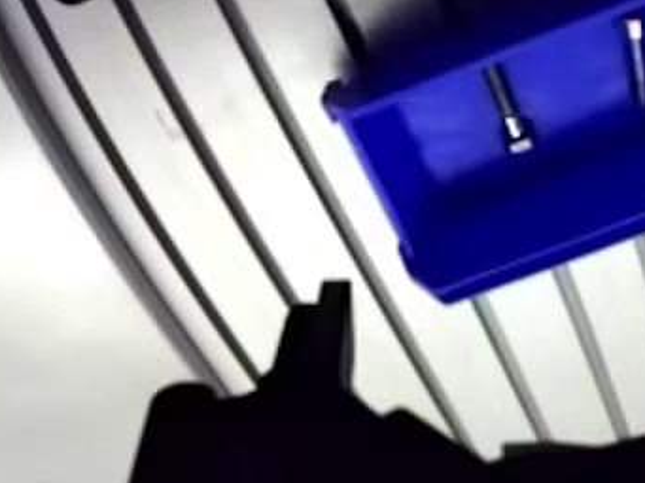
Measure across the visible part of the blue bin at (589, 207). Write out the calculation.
Physical size: about 12.9 cm
Edge pixels: (493, 0), (589, 253)
Apparent size = sqrt((589 - 493)^2 + (253 - 0)^2) = 271 px
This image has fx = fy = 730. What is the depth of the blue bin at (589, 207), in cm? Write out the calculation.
Depth = focal length * physical size / apparent size = 730 * 12.9 / 271 = 34.7 cm
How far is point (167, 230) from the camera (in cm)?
39.9
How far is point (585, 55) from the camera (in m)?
0.35
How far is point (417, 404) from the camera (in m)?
0.45
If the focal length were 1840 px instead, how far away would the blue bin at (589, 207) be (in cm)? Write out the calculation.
Depth = focal length * physical size / apparent size = 1840 * 12.9 / 271 = 87.6 cm
